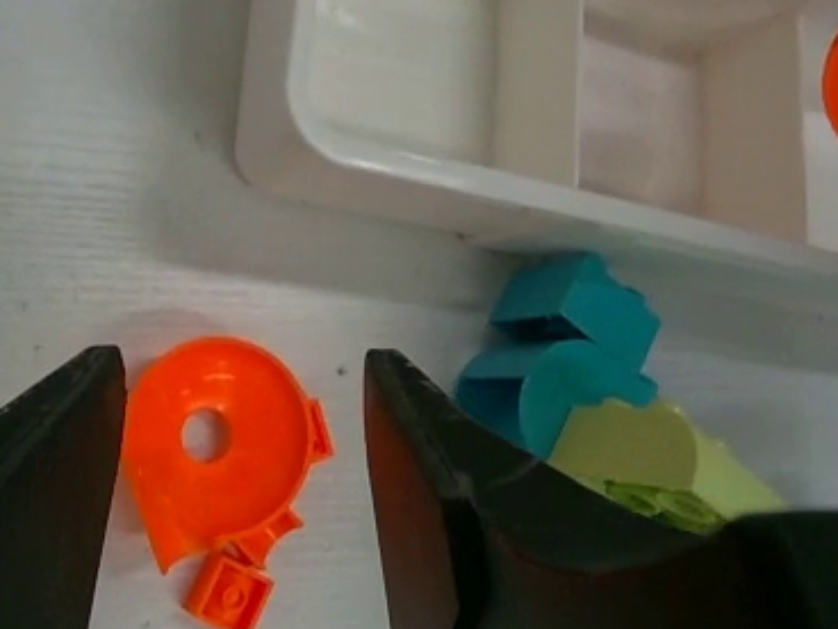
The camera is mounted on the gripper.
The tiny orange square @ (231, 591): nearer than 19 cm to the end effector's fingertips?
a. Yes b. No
a

